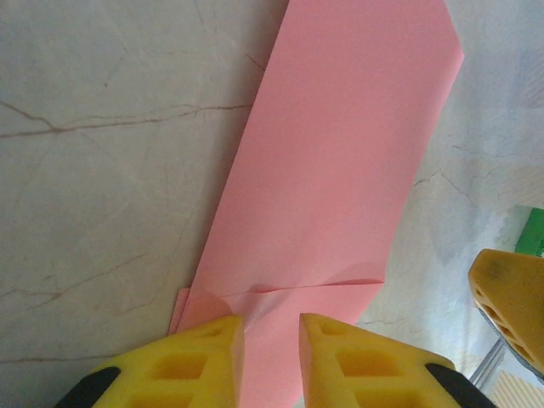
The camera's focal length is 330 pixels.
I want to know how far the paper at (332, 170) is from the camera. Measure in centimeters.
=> 10.6 centimeters.
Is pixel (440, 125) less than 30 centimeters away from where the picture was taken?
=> Yes.
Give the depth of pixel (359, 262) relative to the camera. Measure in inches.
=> 5.2 inches.
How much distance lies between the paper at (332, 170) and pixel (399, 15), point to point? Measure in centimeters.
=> 5.5 centimeters.
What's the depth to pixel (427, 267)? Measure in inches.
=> 7.6 inches.
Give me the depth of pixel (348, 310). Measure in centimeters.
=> 13.7 centimeters.
